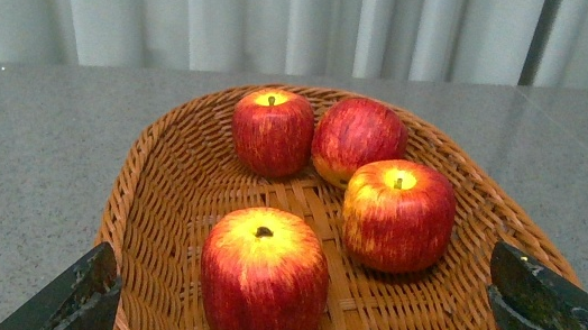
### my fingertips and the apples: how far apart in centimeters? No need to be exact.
Approximately 11cm

